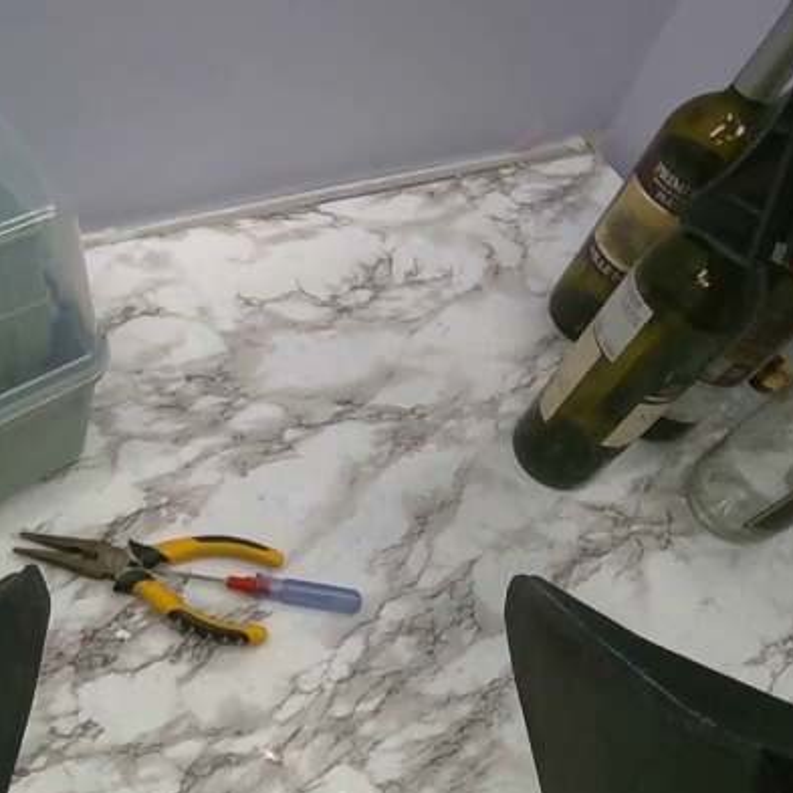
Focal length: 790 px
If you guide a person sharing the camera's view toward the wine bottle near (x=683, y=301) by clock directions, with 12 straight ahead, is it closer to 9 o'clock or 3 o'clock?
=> 3 o'clock.
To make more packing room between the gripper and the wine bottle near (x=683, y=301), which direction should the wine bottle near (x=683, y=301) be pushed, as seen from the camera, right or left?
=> Right.
